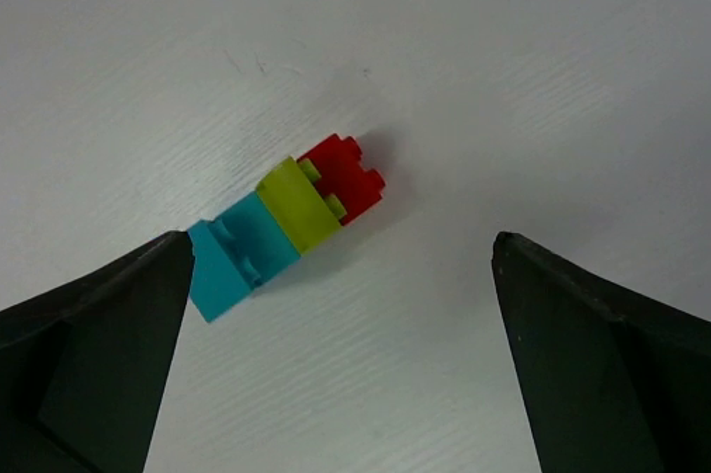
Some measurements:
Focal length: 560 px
- longest extent of the green brick at (285, 191): 3.0 centimetres
